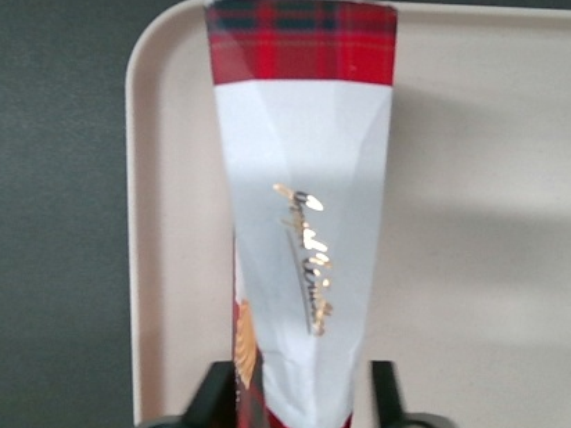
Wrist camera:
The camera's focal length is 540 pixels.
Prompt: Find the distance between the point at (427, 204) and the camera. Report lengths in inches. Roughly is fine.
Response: It's 8 inches away.

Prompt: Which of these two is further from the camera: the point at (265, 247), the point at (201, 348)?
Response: My answer is the point at (201, 348).

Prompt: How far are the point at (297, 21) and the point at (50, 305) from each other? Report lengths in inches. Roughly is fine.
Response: ~6 inches

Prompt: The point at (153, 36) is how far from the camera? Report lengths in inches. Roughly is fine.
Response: I'd estimate 8 inches.

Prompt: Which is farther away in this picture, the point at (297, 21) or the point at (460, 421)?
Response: The point at (460, 421), it's more distant.

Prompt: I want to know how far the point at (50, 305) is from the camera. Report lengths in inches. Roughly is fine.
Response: Maybe 9 inches.

